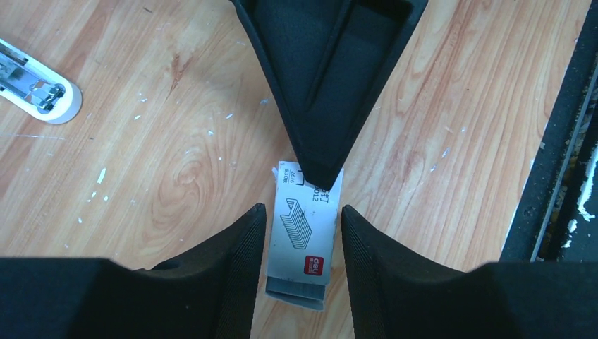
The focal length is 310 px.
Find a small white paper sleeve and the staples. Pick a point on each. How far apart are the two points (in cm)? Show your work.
Small white paper sleeve: at (304, 233), depth ~ 13.7 cm
Staples: at (300, 294), depth ~ 13.6 cm
Gap in the image plane ~ 2.7 cm
Depth gap = 13.7 - 13.6 = 0.1 cm
Total distance = sqrt(gap in the image plane**2 + depth gap**2) = sqrt(2.7**2 + 0.1**2) = 2.7 cm
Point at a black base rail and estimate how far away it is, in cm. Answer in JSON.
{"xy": [564, 141], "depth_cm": 16.7}
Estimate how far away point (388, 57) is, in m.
0.105
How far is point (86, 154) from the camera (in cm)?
17.2
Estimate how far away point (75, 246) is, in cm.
16.3
